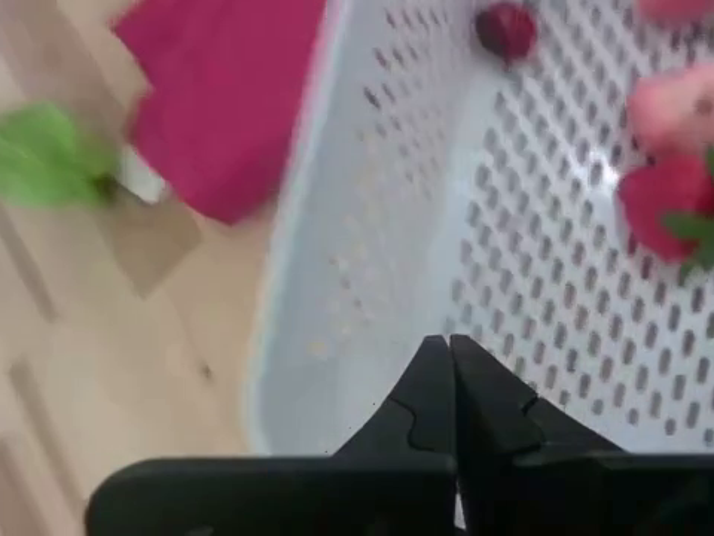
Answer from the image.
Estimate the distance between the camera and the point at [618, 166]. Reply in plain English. Roughly 163 millimetres.
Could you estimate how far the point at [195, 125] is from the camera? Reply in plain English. About 227 millimetres from the camera.
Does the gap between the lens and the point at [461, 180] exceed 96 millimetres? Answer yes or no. Yes.
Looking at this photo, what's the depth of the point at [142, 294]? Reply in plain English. The point at [142, 294] sits about 238 millimetres away.
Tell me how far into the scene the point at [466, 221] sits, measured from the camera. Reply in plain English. The point at [466, 221] sits about 181 millimetres away.
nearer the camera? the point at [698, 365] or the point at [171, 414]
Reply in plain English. the point at [698, 365]
